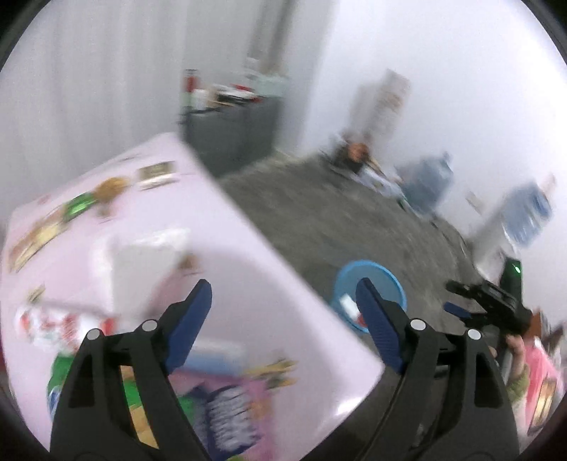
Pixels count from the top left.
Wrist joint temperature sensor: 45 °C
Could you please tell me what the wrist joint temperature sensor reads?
The wrist joint temperature sensor reads 45 °C.

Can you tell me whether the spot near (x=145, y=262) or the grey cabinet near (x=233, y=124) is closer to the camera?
The spot near (x=145, y=262)

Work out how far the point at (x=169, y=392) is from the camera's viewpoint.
4.1 cm

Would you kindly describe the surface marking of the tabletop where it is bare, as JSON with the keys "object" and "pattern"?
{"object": "tabletop", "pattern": "plain"}

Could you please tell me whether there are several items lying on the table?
Yes, there are several items lying on the table.

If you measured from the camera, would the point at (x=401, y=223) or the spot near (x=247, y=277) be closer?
The spot near (x=247, y=277)

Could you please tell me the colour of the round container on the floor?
Blue

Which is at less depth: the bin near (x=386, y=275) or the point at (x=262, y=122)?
The bin near (x=386, y=275)

